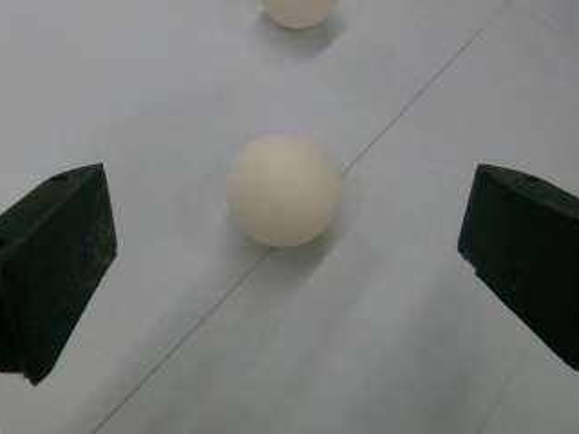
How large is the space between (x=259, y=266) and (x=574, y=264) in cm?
9.8

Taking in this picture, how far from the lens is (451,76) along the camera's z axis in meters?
0.20

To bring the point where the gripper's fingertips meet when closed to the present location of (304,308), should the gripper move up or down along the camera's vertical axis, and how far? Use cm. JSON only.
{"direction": "down", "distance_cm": 3.8}

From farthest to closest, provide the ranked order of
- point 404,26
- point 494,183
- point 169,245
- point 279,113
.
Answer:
point 404,26, point 279,113, point 169,245, point 494,183

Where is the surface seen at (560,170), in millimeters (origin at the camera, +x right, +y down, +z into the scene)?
(118, -20, 179)

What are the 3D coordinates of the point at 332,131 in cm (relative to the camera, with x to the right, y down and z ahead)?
(1.8, -3.8, 17.6)

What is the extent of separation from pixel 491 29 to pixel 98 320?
23.3 centimetres

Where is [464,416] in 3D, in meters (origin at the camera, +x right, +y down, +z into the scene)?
(0.057, 0.066, 0.133)

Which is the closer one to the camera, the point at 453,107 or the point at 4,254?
the point at 4,254

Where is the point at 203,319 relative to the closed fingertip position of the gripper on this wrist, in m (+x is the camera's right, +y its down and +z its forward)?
(-0.028, 0.041, 0.029)

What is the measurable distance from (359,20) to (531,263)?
16.9 centimetres

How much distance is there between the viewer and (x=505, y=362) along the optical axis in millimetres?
142

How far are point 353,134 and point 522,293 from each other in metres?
0.11

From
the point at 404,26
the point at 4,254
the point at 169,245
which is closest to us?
the point at 4,254

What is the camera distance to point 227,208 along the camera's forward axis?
0.16m

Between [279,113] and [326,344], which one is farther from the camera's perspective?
[279,113]

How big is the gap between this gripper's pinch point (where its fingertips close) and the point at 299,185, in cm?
1.9

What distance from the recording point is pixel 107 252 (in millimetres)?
88

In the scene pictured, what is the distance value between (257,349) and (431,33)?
7.07 inches

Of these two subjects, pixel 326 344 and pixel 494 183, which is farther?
pixel 326 344

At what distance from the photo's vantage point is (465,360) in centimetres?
14.1

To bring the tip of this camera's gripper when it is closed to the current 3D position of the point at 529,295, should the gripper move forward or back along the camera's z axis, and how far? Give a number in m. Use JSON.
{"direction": "back", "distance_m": 0.027}

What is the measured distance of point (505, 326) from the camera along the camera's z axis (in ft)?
0.48

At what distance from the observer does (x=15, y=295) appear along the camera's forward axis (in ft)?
0.20

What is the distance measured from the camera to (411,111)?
18.5 cm

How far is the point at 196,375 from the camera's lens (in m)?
0.13

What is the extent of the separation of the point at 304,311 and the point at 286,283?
0.01 metres
